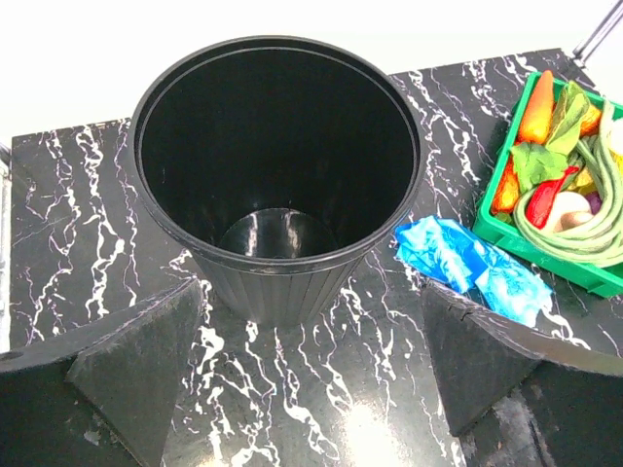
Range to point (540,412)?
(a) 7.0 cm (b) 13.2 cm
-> a
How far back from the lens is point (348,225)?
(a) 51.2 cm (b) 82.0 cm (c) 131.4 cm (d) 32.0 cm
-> a
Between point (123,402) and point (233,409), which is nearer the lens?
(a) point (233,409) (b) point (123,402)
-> b
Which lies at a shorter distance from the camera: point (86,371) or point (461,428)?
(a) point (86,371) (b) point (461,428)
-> a
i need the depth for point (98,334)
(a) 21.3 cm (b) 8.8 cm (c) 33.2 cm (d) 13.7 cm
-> b
